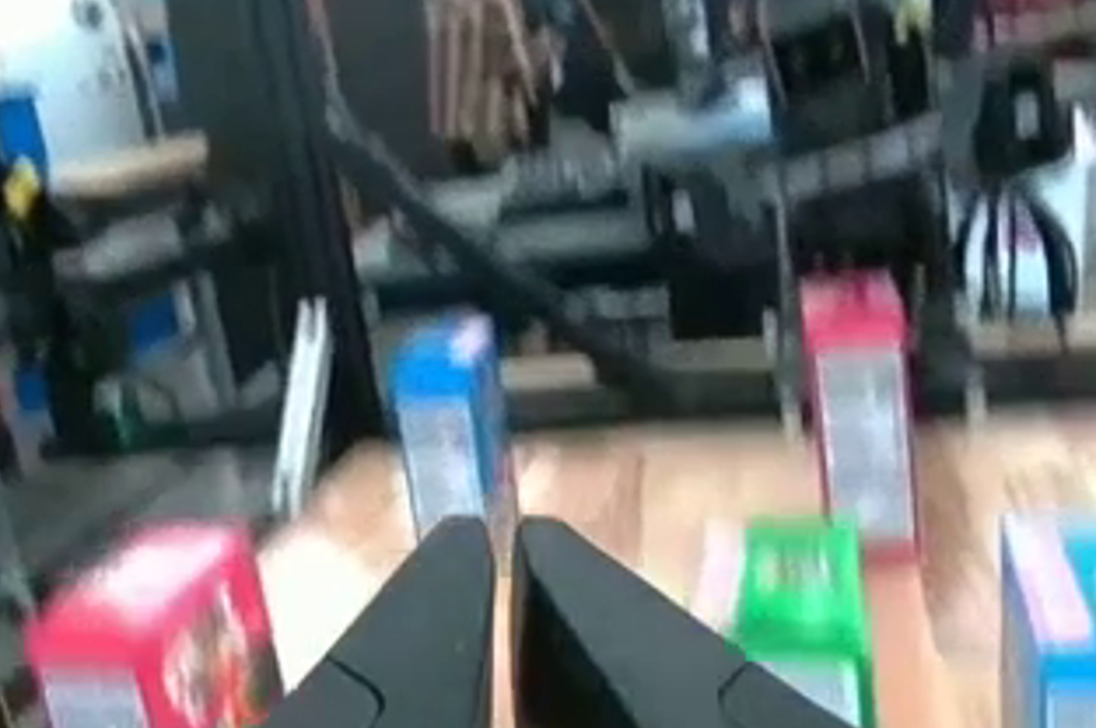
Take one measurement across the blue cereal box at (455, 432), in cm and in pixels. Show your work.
Physical size ≈ 5.2 cm
Endpoints: (401, 439), (502, 427)
Size in pixels = √((502 − 401)² + (439 − 427)²) = 102 px
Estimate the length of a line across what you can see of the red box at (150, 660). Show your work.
Physical size ≈ 7.6 cm
Endpoints: (44, 694), (268, 624)
Size in pixels = √((268 − 44)² + (694 − 624)²) = 235 px
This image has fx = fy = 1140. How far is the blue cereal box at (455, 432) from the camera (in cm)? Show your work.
Depth = focal length × physical size ÷ size in pixels = 1140 × 5.2 ÷ 102 = 58.1 cm
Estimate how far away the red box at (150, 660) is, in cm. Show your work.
Depth = focal length × physical size ÷ size in pixels = 1140 × 7.6 ÷ 235 = 36.9 cm
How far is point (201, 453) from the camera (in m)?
0.916
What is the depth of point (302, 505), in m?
0.743
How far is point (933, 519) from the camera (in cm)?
55.9
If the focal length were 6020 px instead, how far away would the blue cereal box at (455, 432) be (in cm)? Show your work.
Depth = focal length × physical size ÷ size in pixels = 6020 × 5.2 ÷ 102 = 306.9 cm
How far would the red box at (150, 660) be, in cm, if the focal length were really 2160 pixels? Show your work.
Depth = focal length × physical size ÷ size in pixels = 2160 × 7.6 ÷ 235 = 69.9 cm
